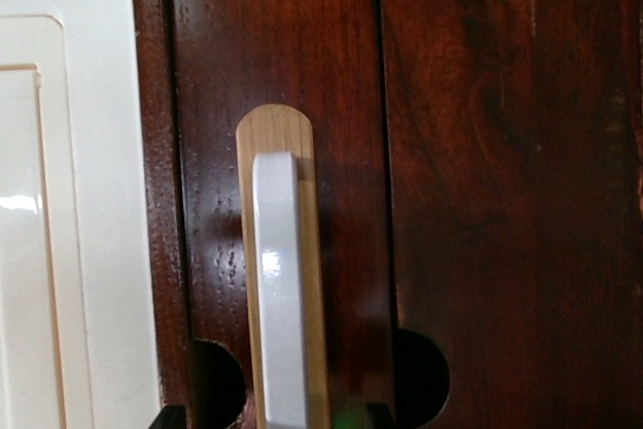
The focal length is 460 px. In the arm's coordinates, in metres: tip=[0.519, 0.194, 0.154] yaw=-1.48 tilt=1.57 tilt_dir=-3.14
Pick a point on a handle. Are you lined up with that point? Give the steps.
Handle: pixel (279, 296)
Spot straight below the gripper: (269, 400)
Error right in the image ≈ -0.041 m (measured parallel to the ground, though from here the point appears right of the landing spot)
Error up in the image ≈ 0.015 m
Image right, in the arm's axes = (cos(yaw), sin(yaw)) = (cos(-1.48), sin(-1.48)) = (0.091, -0.996)
Image up, in the arm's axes = (-sin(yaw), cos(yaw)) = (0.996, 0.091)
Move = error right × image right + error up × image up = -0.041 × (0.091, -0.996) + 0.015 × (0.996, 0.091) = (0.011, 0.042) m
Target = tip + move = (0.519, 0.194) + (0.011, 0.042) = (0.530, 0.236) m
Length of the move = √(0.011² + 0.042²) = 0.043 m
Lined up (within 0.02 m)? 0.043 ≥ 0.02, so no
